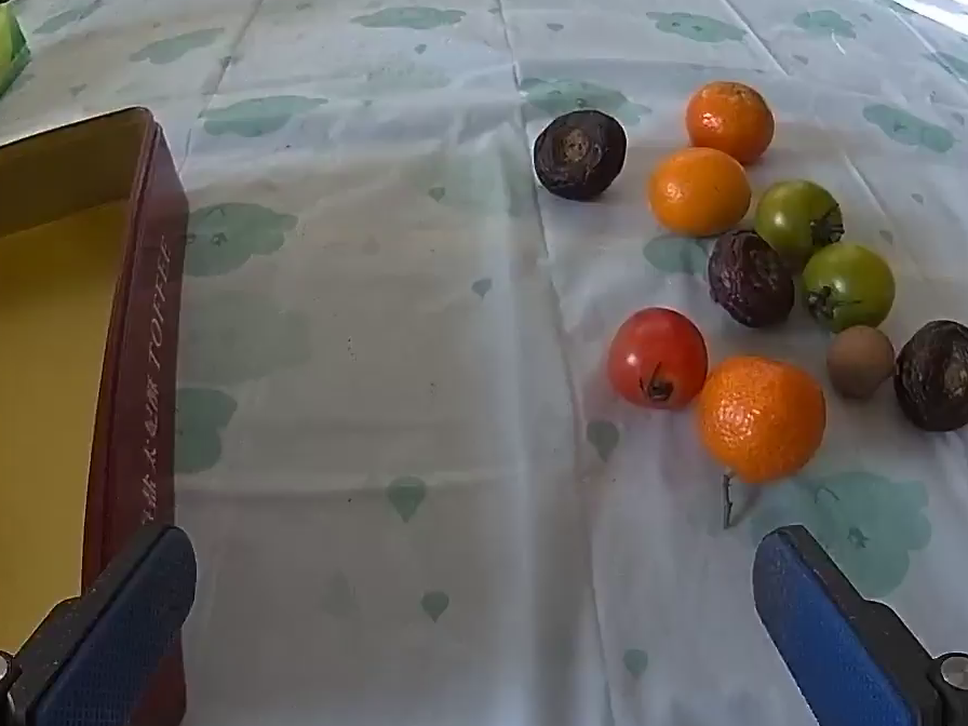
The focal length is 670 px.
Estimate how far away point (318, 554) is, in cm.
17.4
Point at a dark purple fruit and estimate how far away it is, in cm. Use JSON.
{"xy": [579, 149], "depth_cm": 25.4}
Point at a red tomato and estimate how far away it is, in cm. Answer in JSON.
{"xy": [658, 359], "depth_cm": 18.3}
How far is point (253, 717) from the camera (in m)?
0.144
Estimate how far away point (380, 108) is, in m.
0.318
